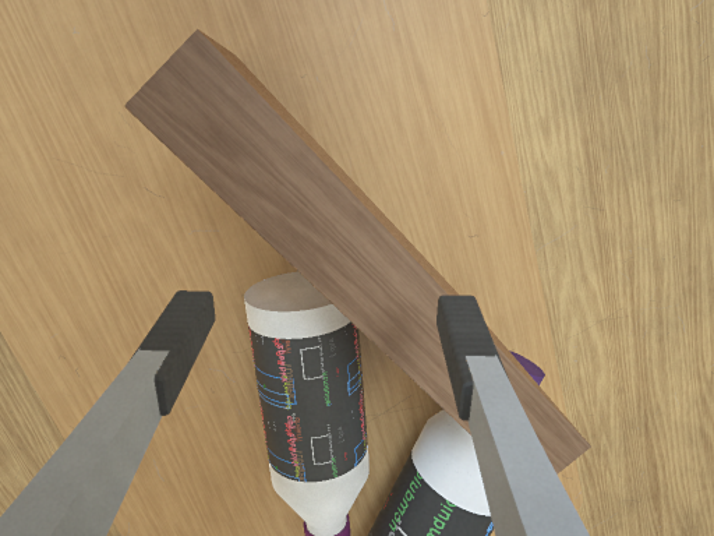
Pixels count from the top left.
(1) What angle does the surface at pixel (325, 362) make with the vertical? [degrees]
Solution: ~73 degrees
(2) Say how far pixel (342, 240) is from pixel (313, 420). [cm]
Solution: ~14.4 cm
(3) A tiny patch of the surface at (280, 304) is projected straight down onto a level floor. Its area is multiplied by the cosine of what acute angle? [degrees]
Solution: ~89 degrees
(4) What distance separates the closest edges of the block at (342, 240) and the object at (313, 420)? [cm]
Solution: ~0.6 cm
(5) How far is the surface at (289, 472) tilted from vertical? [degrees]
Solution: ~54 degrees
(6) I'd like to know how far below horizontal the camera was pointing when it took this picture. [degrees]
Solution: ~70 degrees
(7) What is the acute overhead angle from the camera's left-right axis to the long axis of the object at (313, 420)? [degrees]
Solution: ~86 degrees
